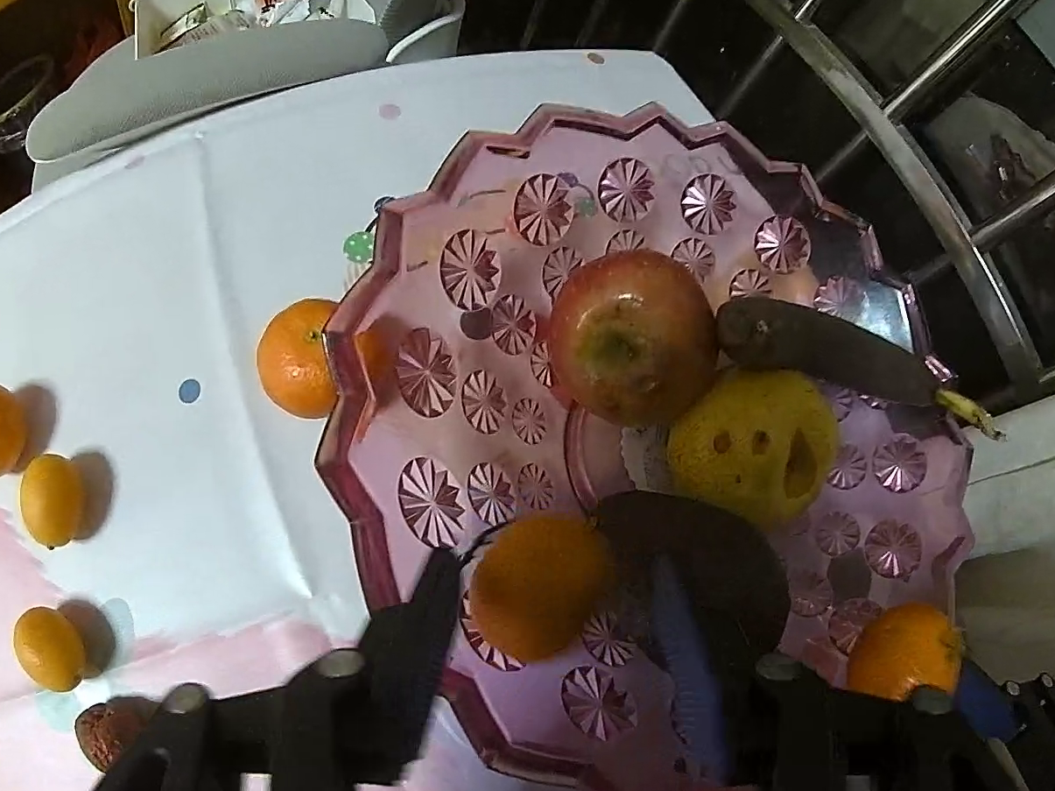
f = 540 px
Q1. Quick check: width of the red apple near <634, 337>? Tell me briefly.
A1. Somewhere near 61 mm.

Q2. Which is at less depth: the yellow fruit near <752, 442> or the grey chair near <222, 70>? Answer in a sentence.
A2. Pretty sure it's the yellow fruit.

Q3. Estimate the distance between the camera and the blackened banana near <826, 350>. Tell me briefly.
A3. Roughly 201 mm.

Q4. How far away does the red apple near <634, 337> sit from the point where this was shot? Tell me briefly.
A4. Depth: 181 mm.

